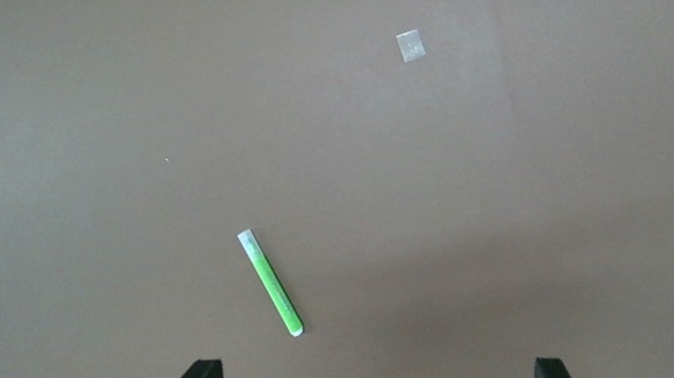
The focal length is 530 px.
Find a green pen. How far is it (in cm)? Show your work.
Position in the image: (263, 267)
Edges: (244, 232), (299, 333)
Size in pixels = √((299 − 244)² + (333 − 232)²) = 115 px
Real size ≈ 12.9 cm
Distance from the camera = focal length × real size / size in pixels = 530 × 12.9 / 115 = 59.5 cm
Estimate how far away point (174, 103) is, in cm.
58.4
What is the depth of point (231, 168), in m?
0.58
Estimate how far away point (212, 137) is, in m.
0.58
